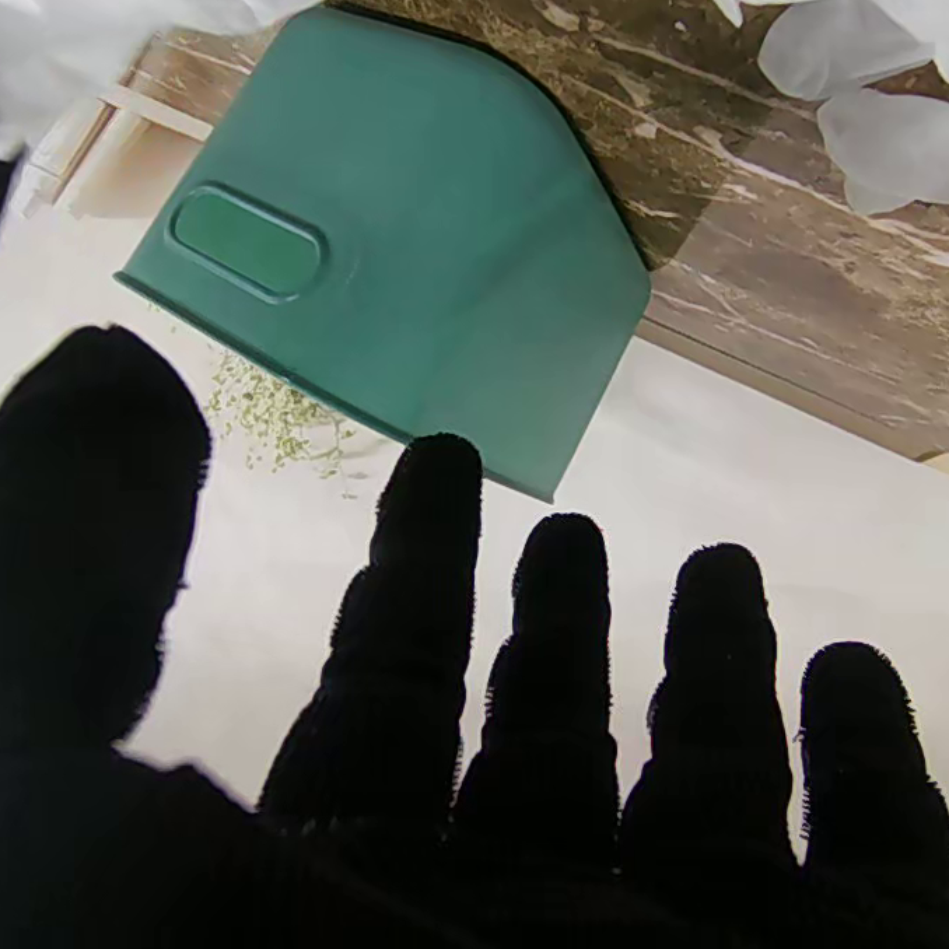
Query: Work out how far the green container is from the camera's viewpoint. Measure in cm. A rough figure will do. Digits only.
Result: 28
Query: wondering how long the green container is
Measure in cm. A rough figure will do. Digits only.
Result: 24
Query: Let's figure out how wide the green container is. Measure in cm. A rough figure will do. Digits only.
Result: 14
